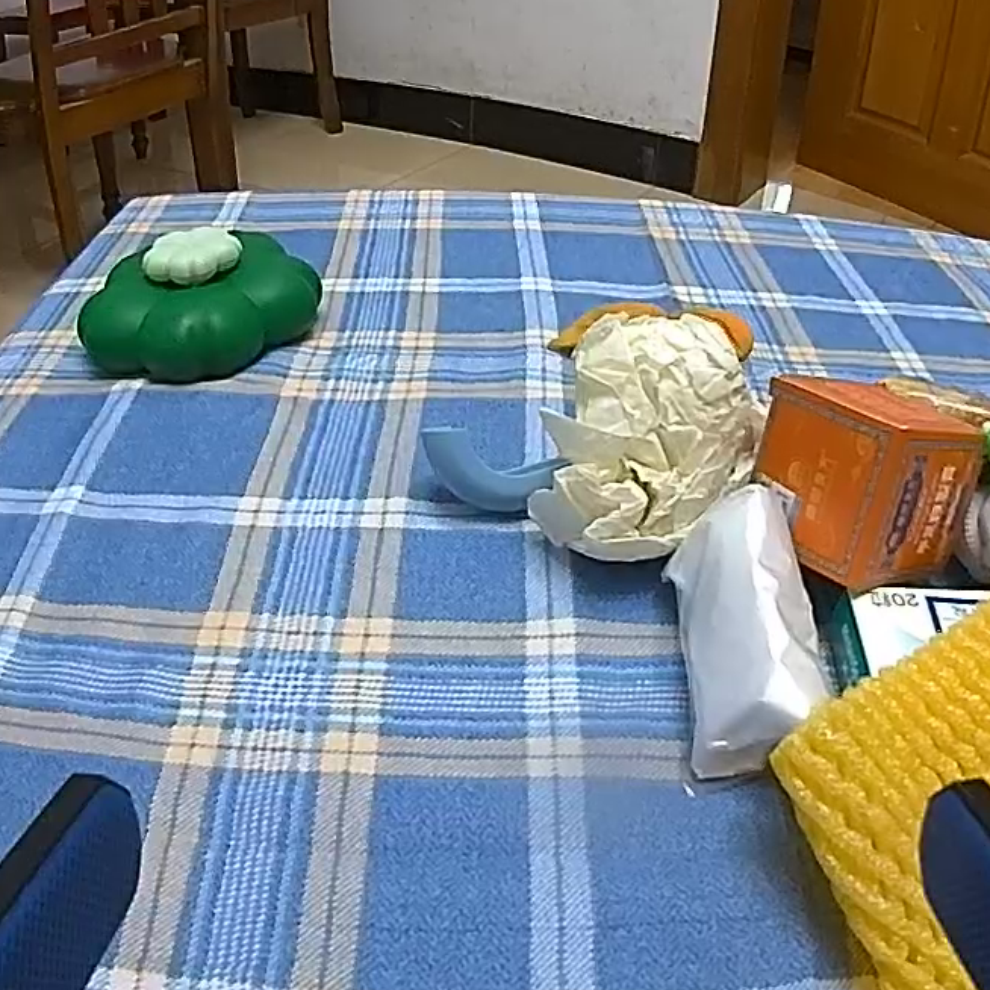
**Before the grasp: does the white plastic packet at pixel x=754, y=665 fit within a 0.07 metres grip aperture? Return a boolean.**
True

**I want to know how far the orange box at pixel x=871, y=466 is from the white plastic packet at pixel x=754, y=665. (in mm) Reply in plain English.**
The straight-line distance between the orange box at pixel x=871, y=466 and the white plastic packet at pixel x=754, y=665 is 60 millimetres.

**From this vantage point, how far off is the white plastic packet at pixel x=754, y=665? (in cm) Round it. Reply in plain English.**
The white plastic packet at pixel x=754, y=665 is at a depth of 20 centimetres.

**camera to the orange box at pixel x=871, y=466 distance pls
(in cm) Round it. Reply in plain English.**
Seen from the camera, the orange box at pixel x=871, y=466 lies at a depth of 22 centimetres.

